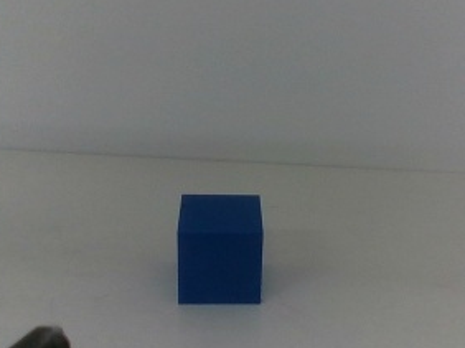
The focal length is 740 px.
Let's figure out how wide the blue cube at column 220, row 221 is. I need it in inches.
The blue cube at column 220, row 221: about 2 in.
In this picture, how far from the camera is the blue cube at column 220, row 221, in inches?
Close to 17 in.
